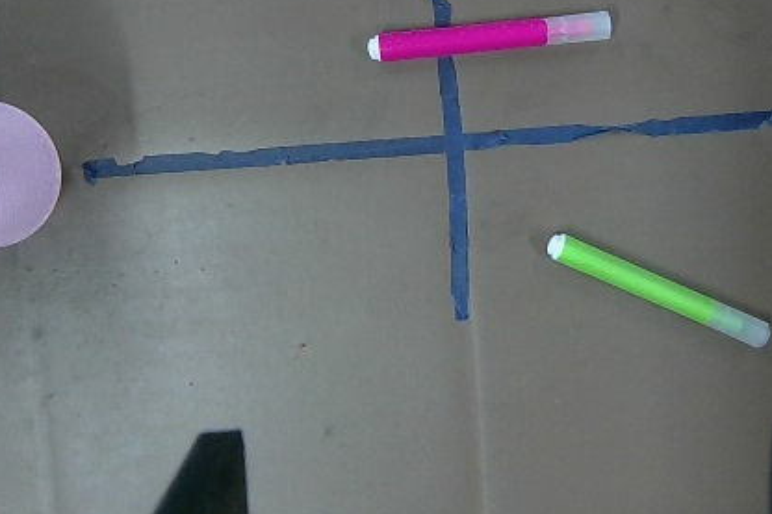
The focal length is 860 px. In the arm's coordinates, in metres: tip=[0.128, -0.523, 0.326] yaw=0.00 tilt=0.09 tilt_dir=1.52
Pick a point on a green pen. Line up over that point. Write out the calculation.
Green pen: at (570, 251)
Going straight down, the gripper lands at: (461, 237)
Gap right in the picture ≈ 0.061 m
Gap up in the picture ≈ -0.007 m
Picture right, in the arm's axes = (cos(yaw), sin(yaw)) = (cos(0.00), sin(0.00)) = (1.000, 0.000)
Picture up, in the arm's axes = (-sin(yaw), cos(yaw)) = (0.000, 1.000)
Move = gap right * picture right + gap up * picture up = 0.061 * (1.000, 0.000) + (-0.007) * (0.000, 1.000) = (0.061, -0.007) m
Goal = tip + move = (0.128, -0.523) + (0.061, -0.007) = (0.189, -0.530) m
Distance to move = sqrt(0.061^2 + (-0.007)^2) = 0.061 m
Lined up before the move (within 0.02 m)? 0.061 >= 0.02, so no
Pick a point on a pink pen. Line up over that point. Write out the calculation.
Pink pen: at (591, 25)
Going straight down, the gripper lands at: (461, 237)
Gap right in the picture ≈ 0.074 m
Gap up in the picture ≈ 0.118 m
Picture right, in the arm's axes = (cos(yaw), sin(yaw)) = (cos(0.00), sin(0.00)) = (1.000, 0.000)
Picture up, in the arm's axes = (-sin(yaw), cos(yaw)) = (0.000, 1.000)
Move = gap right * picture right + gap up * picture up = 0.074 * (1.000, 0.000) + 0.118 * (0.000, 1.000) = (0.074, 0.118) m
Goal = tip + move = (0.128, -0.523) + (0.074, 0.118) = (0.202, -0.405) m
Distance to move = sqrt(0.074^2 + 0.118^2) = 0.139 m
Lined up before the move (within 0.02 m)? 0.139 >= 0.02, so no
